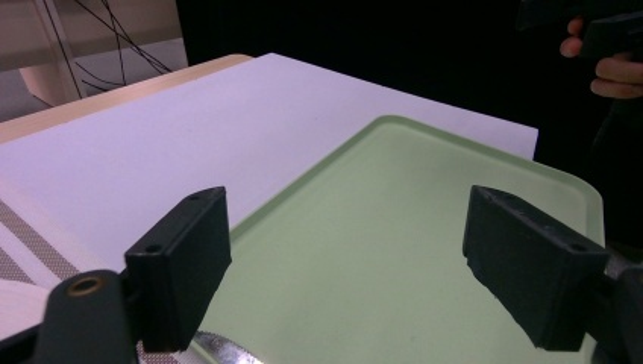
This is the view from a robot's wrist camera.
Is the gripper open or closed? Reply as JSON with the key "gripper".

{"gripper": "open"}

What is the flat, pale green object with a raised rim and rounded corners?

A tray

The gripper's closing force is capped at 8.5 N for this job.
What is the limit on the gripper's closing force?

8.5 N

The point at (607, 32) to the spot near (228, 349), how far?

Straight line: 32.1 cm.

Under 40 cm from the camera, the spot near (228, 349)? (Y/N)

Y

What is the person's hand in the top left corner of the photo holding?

The hand is at the top right, holding something black.

